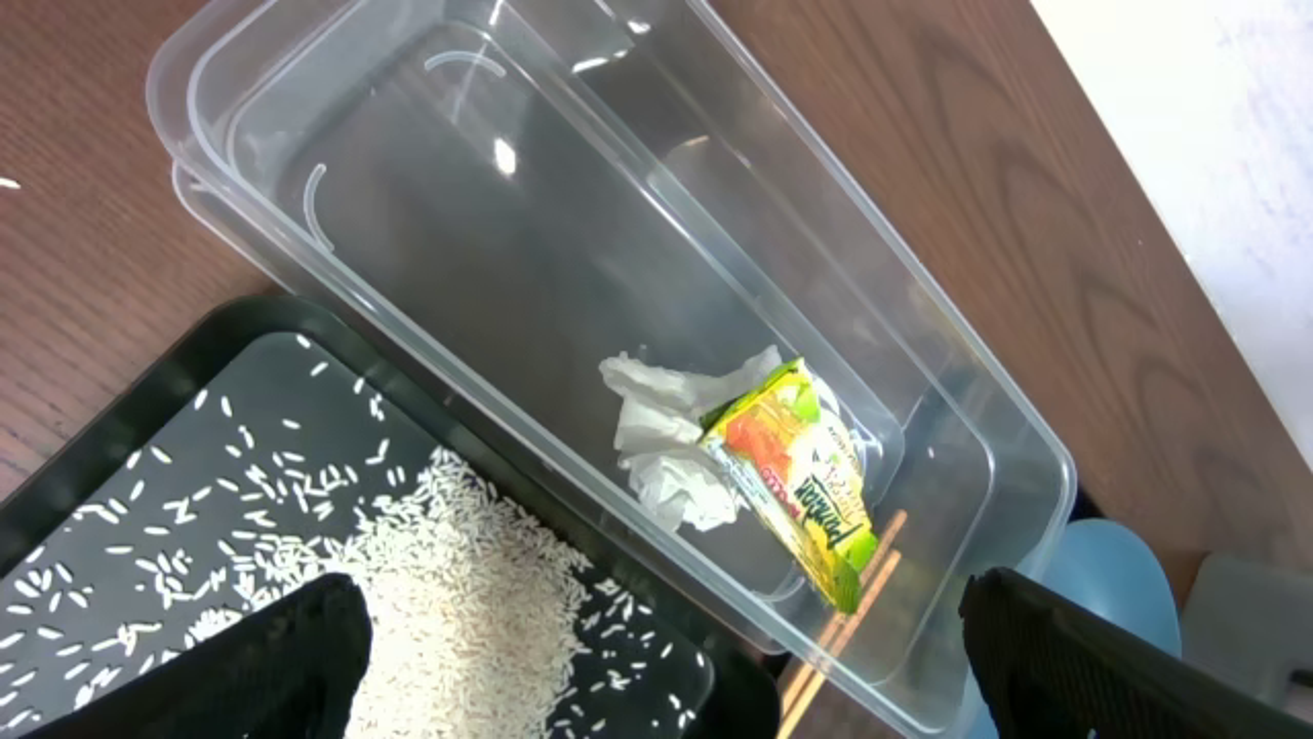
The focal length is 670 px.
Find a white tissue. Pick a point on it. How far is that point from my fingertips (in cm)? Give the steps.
Where the fingertips would meet: at (655, 607), depth ≈ 9.5 cm
White tissue: at (686, 495), depth ≈ 26.5 cm
Ahead = object depth − fingertip depth = 26.5 − 9.5 = 17.0 cm
Right of the fingertips ≈ 1.1 cm
Down from the fingertips ≈ 1.6 cm
Total distance = √(ahead² + right² + down²) = √(17.0² + 1.1² + 1.6²) = 17.1 cm
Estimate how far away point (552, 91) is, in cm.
27.8
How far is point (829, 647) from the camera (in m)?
0.308
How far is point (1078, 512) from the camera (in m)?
0.446
